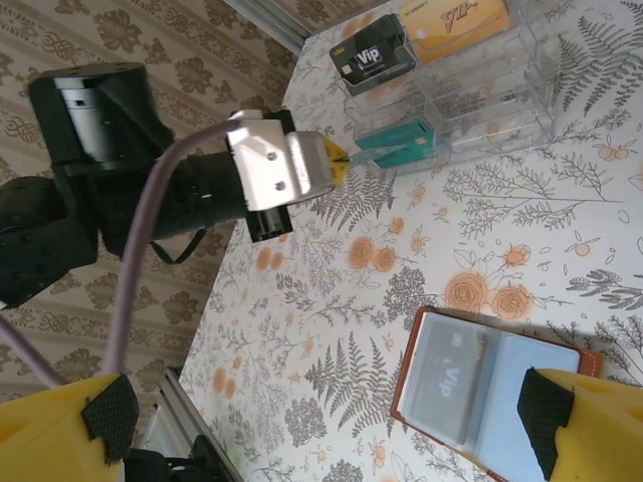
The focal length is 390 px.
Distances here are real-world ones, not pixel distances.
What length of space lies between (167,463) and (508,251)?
464 mm

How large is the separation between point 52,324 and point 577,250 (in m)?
0.748

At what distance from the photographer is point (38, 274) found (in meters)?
0.254

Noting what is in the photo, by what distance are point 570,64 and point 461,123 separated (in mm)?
105

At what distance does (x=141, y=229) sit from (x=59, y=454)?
148 millimetres

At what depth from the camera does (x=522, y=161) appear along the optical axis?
13.54 inches

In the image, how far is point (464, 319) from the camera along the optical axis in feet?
1.088

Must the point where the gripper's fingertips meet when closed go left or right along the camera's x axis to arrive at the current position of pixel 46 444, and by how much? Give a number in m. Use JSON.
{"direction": "left", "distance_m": 0.048}

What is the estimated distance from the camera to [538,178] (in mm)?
329

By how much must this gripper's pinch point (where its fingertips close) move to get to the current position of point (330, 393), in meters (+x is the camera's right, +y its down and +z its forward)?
(0.005, 0.132, 0.338)

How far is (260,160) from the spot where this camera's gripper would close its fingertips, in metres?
0.193

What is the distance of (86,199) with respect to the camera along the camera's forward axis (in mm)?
263

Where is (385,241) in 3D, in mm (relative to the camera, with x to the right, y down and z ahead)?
(68, 1, 440)

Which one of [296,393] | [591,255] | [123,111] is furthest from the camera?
[296,393]

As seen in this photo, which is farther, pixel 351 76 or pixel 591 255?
pixel 351 76

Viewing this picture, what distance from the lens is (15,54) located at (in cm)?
57.2

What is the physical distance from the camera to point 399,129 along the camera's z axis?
0.402 metres

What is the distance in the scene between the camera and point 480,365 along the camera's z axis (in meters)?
0.303

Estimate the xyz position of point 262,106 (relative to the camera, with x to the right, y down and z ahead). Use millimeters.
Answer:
(-128, -278, 815)

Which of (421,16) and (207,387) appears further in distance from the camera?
(207,387)

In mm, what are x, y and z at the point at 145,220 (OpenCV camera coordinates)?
(-93, -11, 204)

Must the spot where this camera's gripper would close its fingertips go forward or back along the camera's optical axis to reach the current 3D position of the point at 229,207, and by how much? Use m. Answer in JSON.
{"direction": "forward", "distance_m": 0.209}

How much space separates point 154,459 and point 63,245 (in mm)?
339

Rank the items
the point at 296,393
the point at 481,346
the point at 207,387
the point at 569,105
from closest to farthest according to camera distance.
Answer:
1. the point at 481,346
2. the point at 569,105
3. the point at 296,393
4. the point at 207,387

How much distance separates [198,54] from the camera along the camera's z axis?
0.723 metres

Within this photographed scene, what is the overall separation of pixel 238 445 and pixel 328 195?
1.182 ft

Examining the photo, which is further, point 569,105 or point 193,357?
point 193,357
